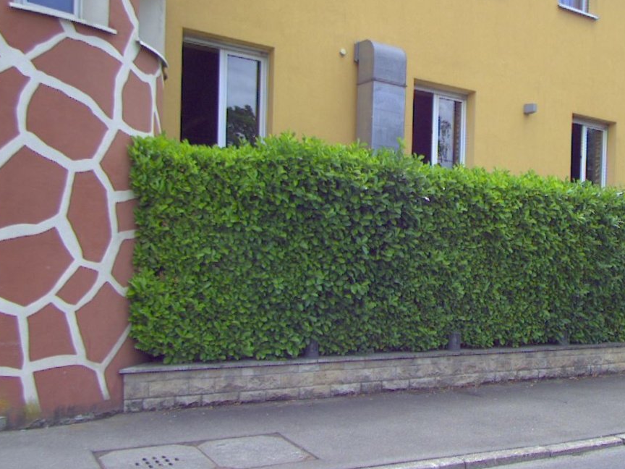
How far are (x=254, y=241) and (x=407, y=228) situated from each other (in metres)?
1.91

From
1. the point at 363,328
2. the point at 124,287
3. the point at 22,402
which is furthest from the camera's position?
the point at 363,328

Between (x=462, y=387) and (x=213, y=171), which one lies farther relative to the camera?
(x=462, y=387)

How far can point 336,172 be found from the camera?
7871 mm

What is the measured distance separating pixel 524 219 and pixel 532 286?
3.03ft

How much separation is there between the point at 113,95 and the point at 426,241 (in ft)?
12.7

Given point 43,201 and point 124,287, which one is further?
point 124,287

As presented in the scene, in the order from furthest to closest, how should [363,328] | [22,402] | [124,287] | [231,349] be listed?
[363,328]
[231,349]
[124,287]
[22,402]

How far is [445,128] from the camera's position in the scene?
1465cm

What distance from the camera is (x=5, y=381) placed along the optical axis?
6219 millimetres

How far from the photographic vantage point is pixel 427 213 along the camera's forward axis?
861 cm

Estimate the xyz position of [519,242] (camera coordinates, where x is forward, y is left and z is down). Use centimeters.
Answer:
(920, -272, 11)

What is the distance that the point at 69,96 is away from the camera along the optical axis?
647 cm

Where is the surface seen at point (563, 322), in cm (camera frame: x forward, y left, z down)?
(990, -362, 121)

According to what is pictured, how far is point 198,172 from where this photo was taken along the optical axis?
24.1 ft

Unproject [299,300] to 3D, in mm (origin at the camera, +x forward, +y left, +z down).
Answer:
(7798, 128, 689)

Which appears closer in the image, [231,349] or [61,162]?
[61,162]

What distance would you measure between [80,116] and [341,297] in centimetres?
320

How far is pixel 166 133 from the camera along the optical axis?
25.6ft

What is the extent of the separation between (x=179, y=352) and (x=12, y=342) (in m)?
1.65

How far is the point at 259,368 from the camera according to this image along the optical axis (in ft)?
24.8

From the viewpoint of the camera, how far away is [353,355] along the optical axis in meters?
8.12

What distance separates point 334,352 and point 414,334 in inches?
46.6
